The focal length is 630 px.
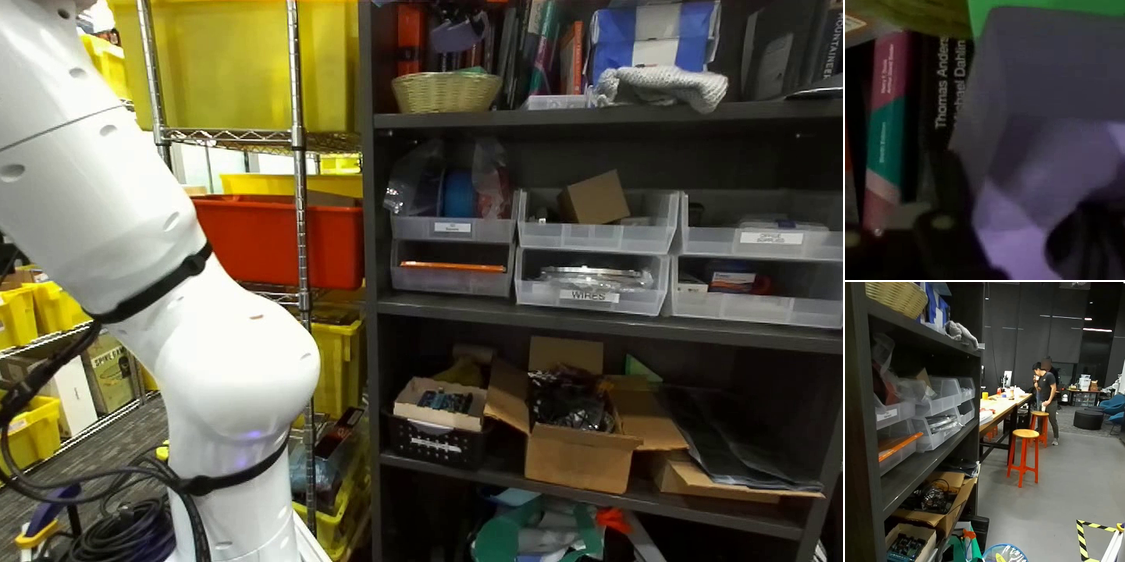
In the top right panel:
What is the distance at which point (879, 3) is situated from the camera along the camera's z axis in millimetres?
234

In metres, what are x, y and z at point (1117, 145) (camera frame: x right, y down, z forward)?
(0.026, 0.001, 0.130)

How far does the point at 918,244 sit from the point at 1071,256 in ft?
0.157

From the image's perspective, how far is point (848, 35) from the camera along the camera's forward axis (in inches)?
14.02

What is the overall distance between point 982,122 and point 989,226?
0.024m

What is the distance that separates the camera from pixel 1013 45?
140mm

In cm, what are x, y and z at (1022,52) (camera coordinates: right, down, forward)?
(0.8, -1.9, 13.8)

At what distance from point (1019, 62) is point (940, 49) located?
8.31 inches

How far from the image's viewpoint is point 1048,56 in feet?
0.455

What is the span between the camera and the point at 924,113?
34.0cm

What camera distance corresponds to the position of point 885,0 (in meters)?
0.235

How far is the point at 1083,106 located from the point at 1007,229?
36 mm

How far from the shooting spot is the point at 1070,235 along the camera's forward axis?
153 mm

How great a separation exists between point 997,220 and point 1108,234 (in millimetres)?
24

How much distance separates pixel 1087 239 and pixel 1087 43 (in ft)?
0.141

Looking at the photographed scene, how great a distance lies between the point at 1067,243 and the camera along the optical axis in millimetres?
154

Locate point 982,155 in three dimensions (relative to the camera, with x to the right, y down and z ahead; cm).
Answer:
(-0.1, 0.3, 14.1)

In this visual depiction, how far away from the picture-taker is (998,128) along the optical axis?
5.06 inches
